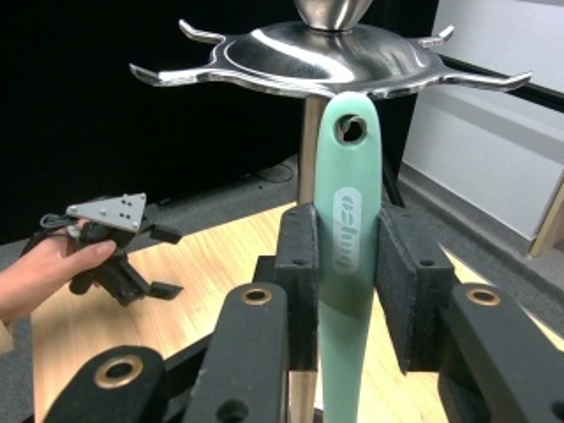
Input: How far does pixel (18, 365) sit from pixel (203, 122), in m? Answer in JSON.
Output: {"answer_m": 0.97}
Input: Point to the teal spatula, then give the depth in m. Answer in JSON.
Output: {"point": [348, 230], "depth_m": 0.10}
